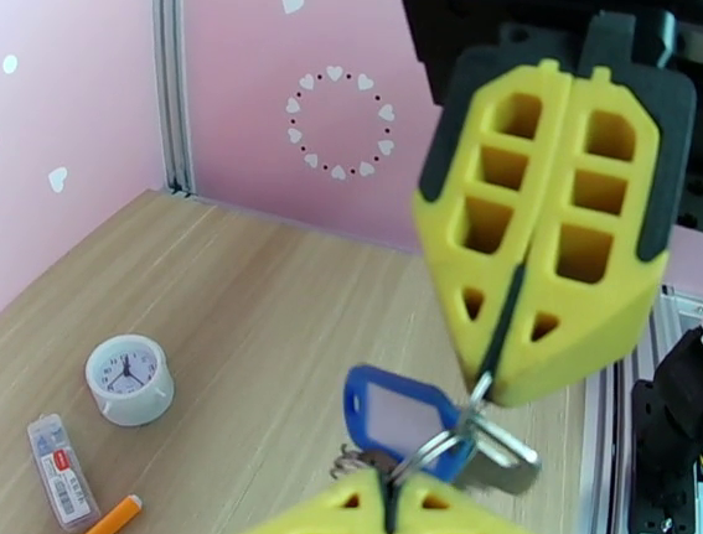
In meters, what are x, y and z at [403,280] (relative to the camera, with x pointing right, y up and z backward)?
(0.065, -0.017, -0.650)

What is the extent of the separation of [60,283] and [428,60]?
64.4 cm

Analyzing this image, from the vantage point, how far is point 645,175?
8.0cm

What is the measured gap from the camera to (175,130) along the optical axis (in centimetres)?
81.4

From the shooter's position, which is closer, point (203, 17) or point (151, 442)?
point (151, 442)

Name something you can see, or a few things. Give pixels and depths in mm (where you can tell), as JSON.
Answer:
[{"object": "blue-headed key", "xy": [393, 410]}, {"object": "silver blade", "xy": [506, 463]}, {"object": "white clock", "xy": [129, 380], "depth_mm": 463}, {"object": "small metal ring", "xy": [454, 442]}]

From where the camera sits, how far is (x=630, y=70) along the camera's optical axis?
86mm

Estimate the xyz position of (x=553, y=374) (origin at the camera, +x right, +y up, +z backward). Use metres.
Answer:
(0.036, -0.020, -0.086)

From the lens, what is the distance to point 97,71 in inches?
25.03

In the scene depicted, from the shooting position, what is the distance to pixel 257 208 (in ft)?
2.842

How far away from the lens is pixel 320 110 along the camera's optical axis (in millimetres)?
724

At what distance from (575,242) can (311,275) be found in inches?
22.51

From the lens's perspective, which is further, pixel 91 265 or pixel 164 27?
pixel 164 27

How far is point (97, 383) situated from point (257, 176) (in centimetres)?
47.2

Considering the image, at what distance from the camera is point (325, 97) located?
71.1 cm

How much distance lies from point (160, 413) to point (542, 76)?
0.467 m

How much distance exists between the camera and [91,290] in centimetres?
60.8
